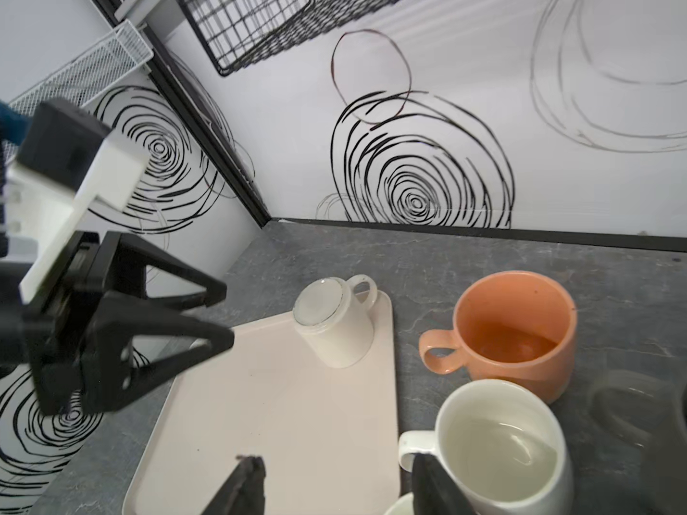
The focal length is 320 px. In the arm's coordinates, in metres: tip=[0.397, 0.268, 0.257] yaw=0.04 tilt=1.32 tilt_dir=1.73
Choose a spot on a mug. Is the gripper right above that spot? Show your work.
Mug: pixel (334, 324)
Spot straight below the gripper: below the picture
Gap right in the picture ≈ -0.077 m
Gap up in the picture ≈ 0.206 m
Picture right, in the arm's axes = (cos(yaw), sin(yaw)) = (cos(0.04), sin(0.04)) = (0.999, 0.040)
Picture up, in the arm's axes = (-sin(yaw), cos(yaw)) = (-0.040, 0.999)
Move = gap right × picture right + gap up × picture up = -0.077 × (0.999, 0.040) + 0.206 × (-0.040, 0.999) = (-0.085, 0.203) m
Goal = tip + move = (0.397, 0.268) + (-0.085, 0.203) = (0.312, 0.471) m
Distance to move = √((-0.085)² + 0.203²) = 0.220 m
Lined up (within 0.02 m)? 0.220 ≥ 0.02, so no
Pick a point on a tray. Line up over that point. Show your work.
Tray: pixel (286, 438)
Spot straight below the gripper: below the picture
Gap right in the picture ≈ -0.179 m
Gap up in the picture ≈ 0.136 m
Picture right, in the arm's axes = (cos(yaw), sin(yaw)) = (cos(0.04), sin(0.04)) = (0.999, 0.040)
Picture up, in the arm's axes = (-sin(yaw), cos(yaw)) = (-0.040, 0.999)
Move = gap right × picture right + gap up × picture up = -0.179 × (0.999, 0.040) + 0.136 × (-0.040, 0.999) = (-0.184, 0.129) m
Goal = tip + move = (0.397, 0.268) + (-0.184, 0.129) = (0.213, 0.397) m
Distance to move = √((-0.184)² + 0.129²) = 0.225 m
Lined up before moving (within 0.02 m)? 0.225 ≥ 0.02, so no
